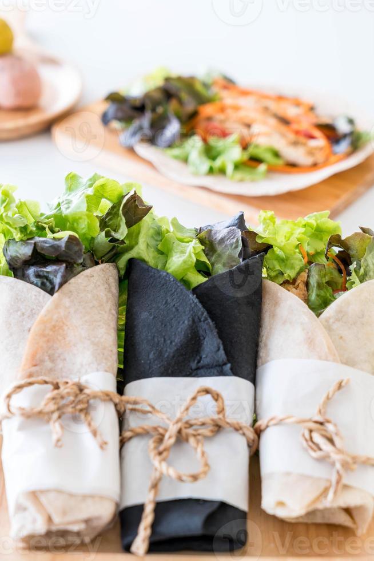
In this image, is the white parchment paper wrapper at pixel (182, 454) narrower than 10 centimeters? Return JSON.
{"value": true}
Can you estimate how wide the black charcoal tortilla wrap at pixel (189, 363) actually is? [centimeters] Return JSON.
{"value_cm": 6.5}
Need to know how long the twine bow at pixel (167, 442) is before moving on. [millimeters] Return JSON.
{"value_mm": 87}
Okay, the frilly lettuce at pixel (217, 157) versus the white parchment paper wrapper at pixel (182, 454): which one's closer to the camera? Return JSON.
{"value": "white parchment paper wrapper"}
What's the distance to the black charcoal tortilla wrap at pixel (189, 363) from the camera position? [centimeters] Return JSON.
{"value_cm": 51.6}
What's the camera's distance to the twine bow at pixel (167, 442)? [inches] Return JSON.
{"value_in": 19.0}
